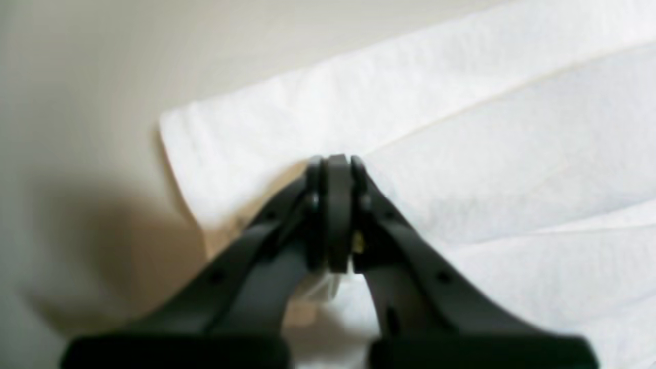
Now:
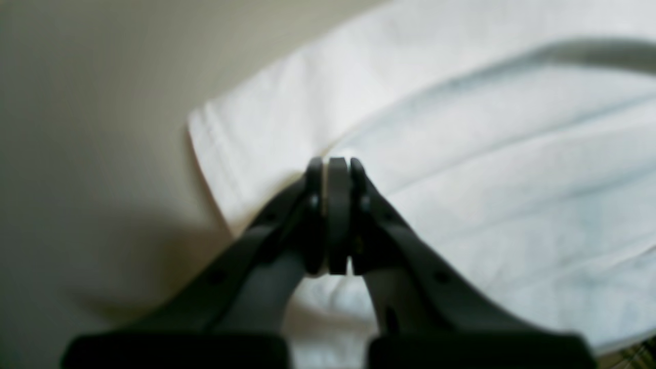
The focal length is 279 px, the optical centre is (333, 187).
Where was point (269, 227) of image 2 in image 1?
on the gripper
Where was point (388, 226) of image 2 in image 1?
on the gripper
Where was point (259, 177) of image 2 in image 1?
hidden
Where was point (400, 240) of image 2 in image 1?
on the gripper
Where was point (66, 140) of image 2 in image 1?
out of view
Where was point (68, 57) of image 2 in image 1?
out of view
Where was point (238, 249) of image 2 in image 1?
on the gripper
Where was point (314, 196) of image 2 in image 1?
on the gripper
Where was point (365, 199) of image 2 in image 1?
on the gripper
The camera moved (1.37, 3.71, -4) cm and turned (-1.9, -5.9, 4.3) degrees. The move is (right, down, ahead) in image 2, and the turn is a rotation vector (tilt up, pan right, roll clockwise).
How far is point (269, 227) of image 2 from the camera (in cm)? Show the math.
Match in image 1: it moves with the camera, so can't triangulate
Depth by eye ~ 8.2 cm
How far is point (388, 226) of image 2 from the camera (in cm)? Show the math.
Match in image 1: it moves with the camera, so can't triangulate
Depth by eye ~ 8.3 cm
